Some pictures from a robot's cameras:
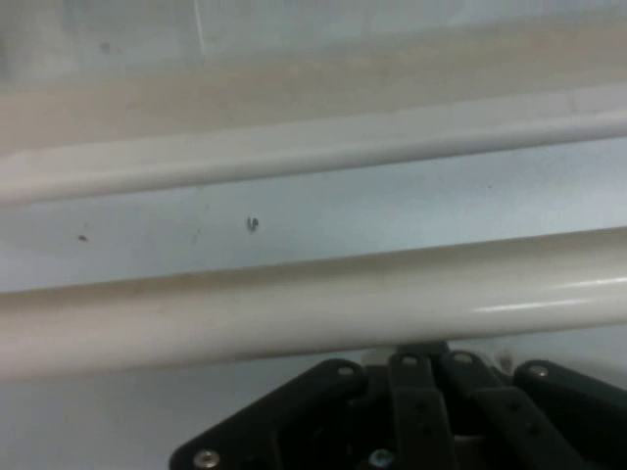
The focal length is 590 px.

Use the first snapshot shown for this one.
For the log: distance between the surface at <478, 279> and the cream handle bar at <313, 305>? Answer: 3.8 cm.
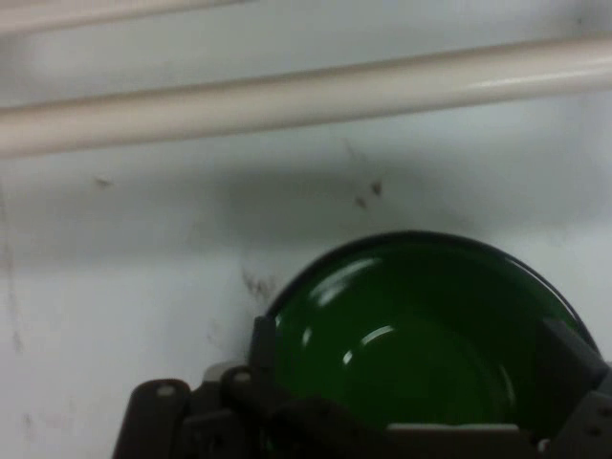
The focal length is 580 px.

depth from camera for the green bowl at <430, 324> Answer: 29.0 cm.
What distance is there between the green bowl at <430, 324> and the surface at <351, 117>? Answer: 12.2 cm.
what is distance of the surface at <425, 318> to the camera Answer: 28.9 cm.
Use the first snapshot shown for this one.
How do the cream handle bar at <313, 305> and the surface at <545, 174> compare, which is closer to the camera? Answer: The cream handle bar at <313, 305>.
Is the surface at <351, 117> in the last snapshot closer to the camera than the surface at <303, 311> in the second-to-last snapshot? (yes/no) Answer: No.
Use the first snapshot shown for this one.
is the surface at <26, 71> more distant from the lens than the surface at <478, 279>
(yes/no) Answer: Yes.
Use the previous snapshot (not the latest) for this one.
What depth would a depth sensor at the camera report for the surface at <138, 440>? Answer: 25.1 cm.
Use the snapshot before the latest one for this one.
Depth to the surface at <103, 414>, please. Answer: 25.5 cm.
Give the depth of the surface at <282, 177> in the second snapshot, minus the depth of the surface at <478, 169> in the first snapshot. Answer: 6.9 cm.
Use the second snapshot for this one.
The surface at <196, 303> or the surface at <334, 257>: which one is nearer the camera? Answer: The surface at <334, 257>.
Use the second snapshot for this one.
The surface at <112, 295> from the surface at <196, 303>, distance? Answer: 5.3 cm.
